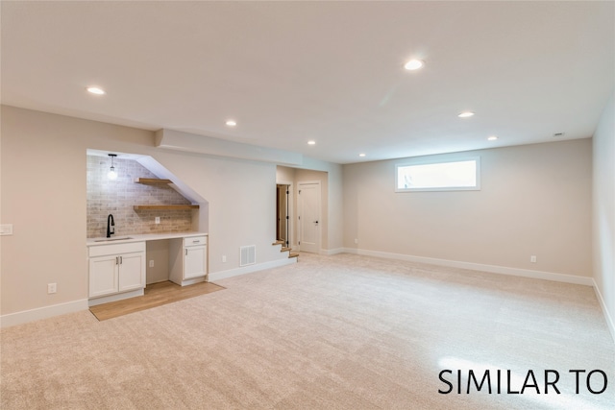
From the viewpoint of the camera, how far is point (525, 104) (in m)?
3.17

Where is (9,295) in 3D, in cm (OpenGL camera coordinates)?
(-350, -106, -331)

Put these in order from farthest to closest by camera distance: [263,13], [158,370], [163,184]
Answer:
[163,184]
[158,370]
[263,13]

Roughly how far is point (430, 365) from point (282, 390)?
1.34 meters

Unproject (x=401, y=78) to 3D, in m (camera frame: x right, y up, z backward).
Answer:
(0.83, 1.13, -2.51)

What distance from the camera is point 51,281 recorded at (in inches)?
141

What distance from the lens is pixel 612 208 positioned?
9.95 ft

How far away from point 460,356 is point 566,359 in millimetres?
958

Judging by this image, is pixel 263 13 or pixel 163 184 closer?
pixel 263 13

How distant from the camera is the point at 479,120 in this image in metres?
3.81

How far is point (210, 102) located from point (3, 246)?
2933 mm

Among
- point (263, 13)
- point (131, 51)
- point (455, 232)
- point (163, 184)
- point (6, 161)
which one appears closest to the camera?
point (263, 13)

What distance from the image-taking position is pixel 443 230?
645 centimetres

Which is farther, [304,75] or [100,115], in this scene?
[100,115]

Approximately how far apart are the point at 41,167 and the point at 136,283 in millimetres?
1985

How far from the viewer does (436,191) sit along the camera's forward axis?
21.5 feet

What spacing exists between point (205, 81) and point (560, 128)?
196 inches

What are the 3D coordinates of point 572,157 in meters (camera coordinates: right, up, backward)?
(4.70, 0.84, -5.01)

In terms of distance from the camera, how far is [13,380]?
2.30 meters

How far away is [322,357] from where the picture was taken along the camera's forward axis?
2639 mm

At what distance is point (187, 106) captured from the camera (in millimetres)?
3289

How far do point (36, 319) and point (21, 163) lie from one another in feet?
6.23

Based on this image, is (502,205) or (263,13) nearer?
(263,13)
